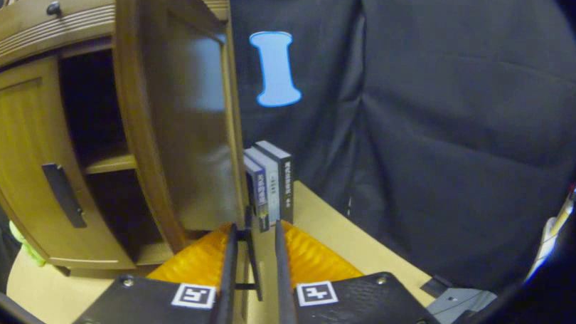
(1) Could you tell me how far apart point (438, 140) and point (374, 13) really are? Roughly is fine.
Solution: about 65 centimeters
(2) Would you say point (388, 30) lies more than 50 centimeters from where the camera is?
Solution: yes
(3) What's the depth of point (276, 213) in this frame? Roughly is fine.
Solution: about 27 centimeters
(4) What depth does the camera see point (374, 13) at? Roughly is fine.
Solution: about 74 centimeters
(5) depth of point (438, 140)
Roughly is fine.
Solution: about 71 centimeters
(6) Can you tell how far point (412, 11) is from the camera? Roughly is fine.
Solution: about 61 centimeters
